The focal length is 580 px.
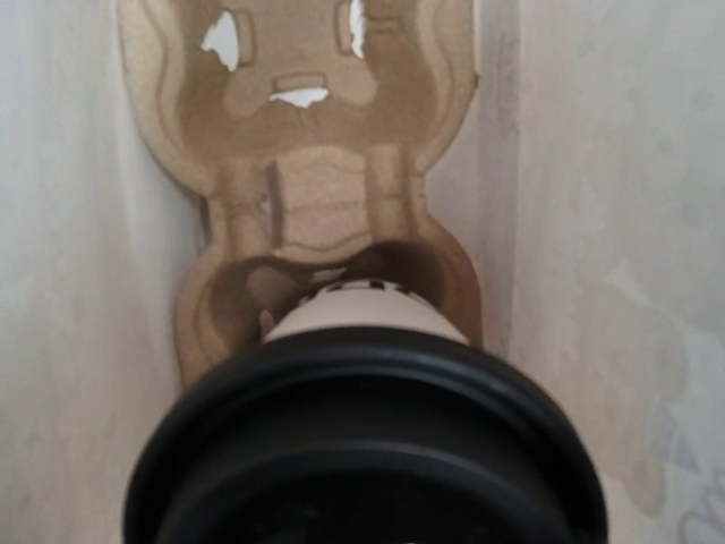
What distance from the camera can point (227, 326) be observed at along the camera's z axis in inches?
8.31

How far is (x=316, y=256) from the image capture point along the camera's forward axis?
201 mm

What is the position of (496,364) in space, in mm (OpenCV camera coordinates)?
(23, 15, 92)

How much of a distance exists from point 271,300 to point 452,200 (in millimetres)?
75

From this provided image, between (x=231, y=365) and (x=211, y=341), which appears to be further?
(x=211, y=341)

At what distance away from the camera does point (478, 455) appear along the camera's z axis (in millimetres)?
81

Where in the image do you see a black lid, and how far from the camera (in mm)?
[363, 443], 78 mm

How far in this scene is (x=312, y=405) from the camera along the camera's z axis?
0.277ft

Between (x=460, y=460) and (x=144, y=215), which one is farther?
(x=144, y=215)

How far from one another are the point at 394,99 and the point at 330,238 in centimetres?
5.3

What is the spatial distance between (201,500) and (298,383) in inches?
0.90

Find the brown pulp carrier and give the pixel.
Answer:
(307, 170)

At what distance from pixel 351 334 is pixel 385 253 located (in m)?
0.115

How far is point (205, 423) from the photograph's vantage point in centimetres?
9.0

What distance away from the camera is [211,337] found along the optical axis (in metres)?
0.210

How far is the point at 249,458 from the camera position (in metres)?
0.078

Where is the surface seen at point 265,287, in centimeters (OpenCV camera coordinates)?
(-3.3, 0.5, 20.8)

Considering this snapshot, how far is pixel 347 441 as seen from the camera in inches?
3.05

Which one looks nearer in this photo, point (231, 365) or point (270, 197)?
point (231, 365)
